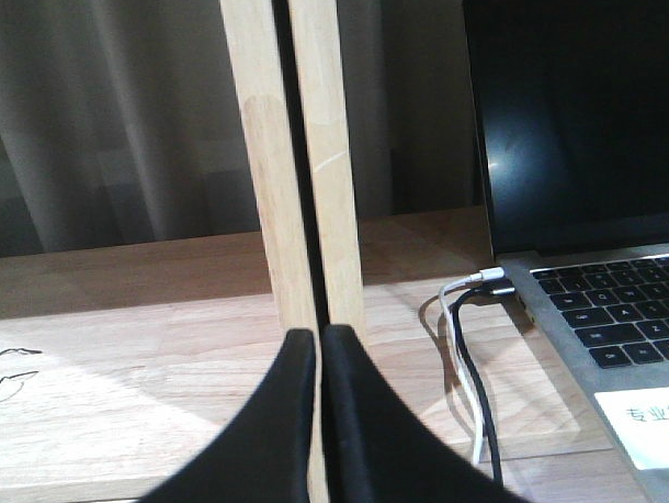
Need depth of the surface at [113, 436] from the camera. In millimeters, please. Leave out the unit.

333

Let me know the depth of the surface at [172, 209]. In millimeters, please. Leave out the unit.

641

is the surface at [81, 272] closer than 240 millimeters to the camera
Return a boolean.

False

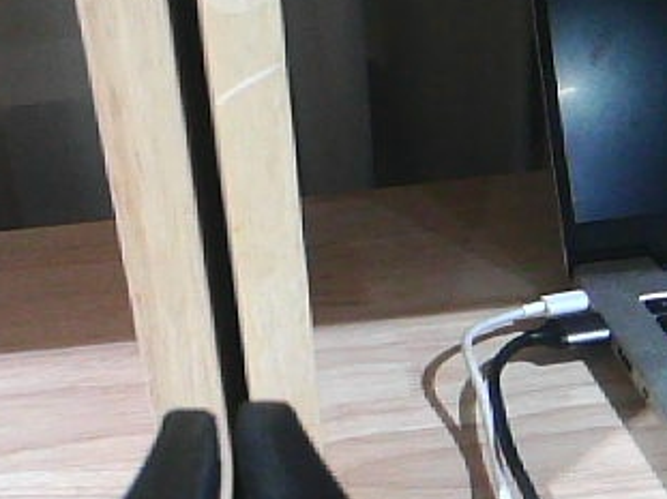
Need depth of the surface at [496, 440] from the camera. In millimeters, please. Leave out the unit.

363

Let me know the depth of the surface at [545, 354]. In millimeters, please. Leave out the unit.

426

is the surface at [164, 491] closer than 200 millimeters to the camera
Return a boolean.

True

